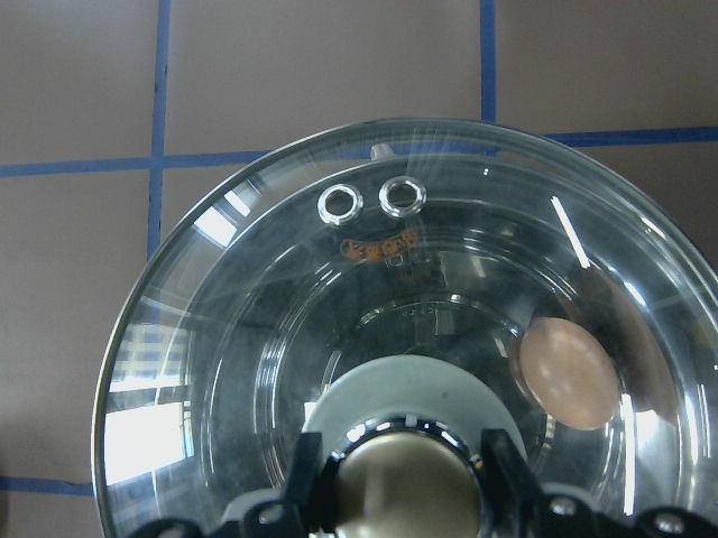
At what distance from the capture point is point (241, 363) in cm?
22.1

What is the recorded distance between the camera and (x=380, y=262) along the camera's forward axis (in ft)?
0.734

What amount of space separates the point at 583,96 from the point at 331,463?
1.016 feet

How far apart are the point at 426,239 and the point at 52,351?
31.7cm

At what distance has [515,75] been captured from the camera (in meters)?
0.356

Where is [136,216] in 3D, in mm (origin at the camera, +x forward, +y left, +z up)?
(386, 171, 36)

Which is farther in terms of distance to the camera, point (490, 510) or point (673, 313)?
point (673, 313)

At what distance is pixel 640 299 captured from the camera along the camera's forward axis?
19.2 centimetres

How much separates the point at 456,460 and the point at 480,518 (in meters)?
0.015

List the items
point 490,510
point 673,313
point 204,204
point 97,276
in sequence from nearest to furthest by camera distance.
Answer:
1. point 490,510
2. point 673,313
3. point 204,204
4. point 97,276

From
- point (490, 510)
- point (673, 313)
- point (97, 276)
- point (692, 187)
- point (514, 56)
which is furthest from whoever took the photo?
point (97, 276)

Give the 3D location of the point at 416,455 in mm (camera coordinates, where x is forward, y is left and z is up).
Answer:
(134, -13, -49)

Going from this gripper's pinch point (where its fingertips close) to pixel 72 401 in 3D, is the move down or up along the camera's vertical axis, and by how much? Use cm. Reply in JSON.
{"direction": "down", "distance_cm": 4.0}

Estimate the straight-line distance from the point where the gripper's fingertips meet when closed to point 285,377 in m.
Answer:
0.082

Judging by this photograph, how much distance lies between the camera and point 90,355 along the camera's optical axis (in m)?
0.379

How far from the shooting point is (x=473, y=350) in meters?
0.239

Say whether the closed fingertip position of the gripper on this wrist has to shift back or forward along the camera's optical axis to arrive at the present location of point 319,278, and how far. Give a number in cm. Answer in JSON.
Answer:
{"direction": "forward", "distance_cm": 6.5}

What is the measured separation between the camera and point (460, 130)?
7.63 inches

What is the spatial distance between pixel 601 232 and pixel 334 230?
0.337 feet

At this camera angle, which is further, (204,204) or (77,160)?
(77,160)

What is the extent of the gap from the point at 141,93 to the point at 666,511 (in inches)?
16.40

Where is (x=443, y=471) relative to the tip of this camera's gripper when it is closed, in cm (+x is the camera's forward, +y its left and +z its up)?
(-2.7, -0.9, 0.7)

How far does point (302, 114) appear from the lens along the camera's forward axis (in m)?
0.376

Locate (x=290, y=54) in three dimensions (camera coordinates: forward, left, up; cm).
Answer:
(38.3, 5.6, 15.6)

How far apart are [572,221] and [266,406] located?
0.478 ft

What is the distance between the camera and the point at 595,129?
345 millimetres

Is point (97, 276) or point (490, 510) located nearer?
point (490, 510)
